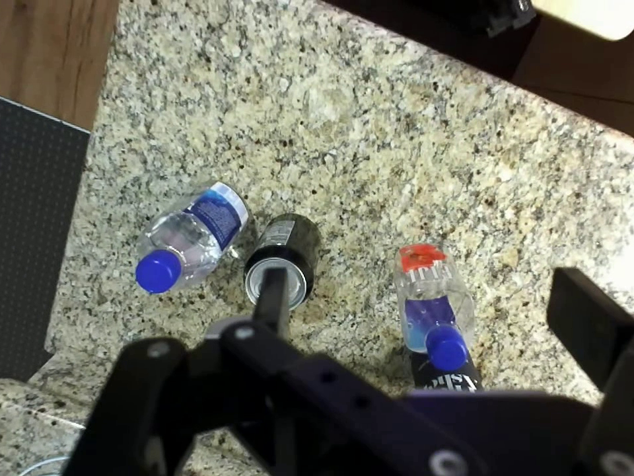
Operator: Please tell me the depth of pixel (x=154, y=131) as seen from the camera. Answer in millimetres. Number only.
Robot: 515
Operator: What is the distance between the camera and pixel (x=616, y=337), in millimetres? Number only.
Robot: 123
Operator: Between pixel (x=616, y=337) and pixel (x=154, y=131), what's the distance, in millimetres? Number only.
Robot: 483
